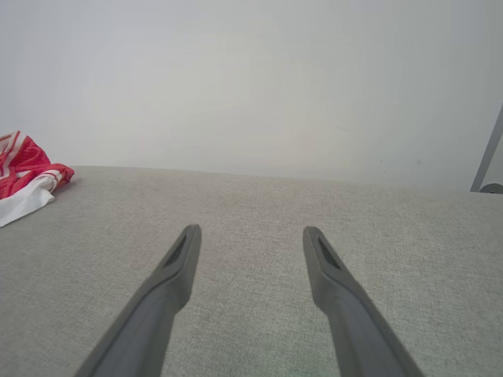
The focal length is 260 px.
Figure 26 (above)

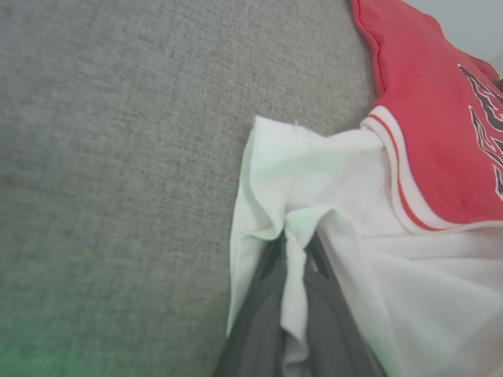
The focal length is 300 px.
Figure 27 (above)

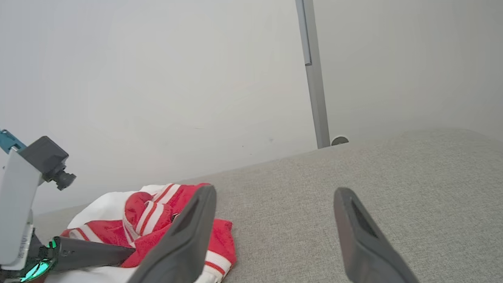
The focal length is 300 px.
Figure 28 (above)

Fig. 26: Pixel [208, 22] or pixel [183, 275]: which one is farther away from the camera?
Pixel [208, 22].
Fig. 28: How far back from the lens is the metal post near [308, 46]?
61.8 centimetres.
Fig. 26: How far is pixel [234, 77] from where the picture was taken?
54.2 centimetres.
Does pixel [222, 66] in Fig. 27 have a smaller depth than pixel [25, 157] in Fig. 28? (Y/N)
Y.
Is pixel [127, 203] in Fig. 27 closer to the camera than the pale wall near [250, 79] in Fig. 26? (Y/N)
Y.
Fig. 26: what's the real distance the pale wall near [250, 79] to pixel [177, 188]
29.1 centimetres.
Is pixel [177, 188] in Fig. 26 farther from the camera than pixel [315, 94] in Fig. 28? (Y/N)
N.
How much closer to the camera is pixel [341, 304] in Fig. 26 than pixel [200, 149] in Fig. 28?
59.7 centimetres.
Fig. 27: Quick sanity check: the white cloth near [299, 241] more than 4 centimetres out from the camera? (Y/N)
Y.
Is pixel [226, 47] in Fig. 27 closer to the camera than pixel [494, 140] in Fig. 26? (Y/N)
Y.
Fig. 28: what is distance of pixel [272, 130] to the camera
66.1 centimetres.
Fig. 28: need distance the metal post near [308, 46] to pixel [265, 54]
9.2 centimetres.
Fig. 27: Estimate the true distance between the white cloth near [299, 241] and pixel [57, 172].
6.1 centimetres.
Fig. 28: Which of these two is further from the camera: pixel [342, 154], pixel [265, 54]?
Pixel [265, 54].
